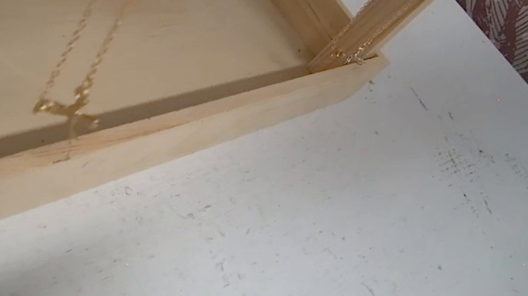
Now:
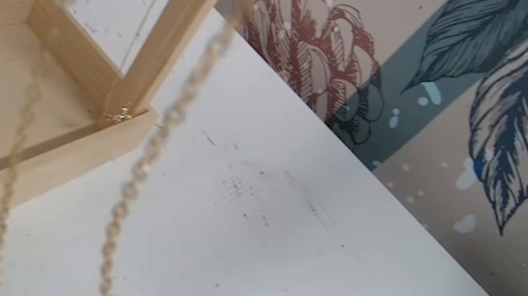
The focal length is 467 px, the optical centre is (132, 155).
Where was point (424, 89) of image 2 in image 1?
out of view
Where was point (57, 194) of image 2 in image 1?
[272, 134]
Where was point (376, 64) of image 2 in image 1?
out of view
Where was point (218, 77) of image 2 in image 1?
[428, 35]
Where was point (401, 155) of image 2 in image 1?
out of view
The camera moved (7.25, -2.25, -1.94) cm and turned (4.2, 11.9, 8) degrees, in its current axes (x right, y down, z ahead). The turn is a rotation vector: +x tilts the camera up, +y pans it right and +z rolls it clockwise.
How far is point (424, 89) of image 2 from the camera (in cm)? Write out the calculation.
In image 1: out of view, so can't triangulate
Depth by eye: about 55.8 cm
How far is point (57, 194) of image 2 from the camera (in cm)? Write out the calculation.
In image 1: (272, 134)
Lens distortion: small
With the camera's turn undone = (272, 134) rotated by (-4.2, -11.9, -8) degrees = (170, 157)
Disparity in x = 170 - 57 = 113 px
Pixels from centre = 170 - 132 = 38 px
Depth = (focal length * move right - pixels from centre * move ahead) / disparity = (467 * 7.25 - 38 * (-1.94)) / 113 = (3385.75 - (-73.72)) / 113 = 3459.47 / 113 = 30.6 cm
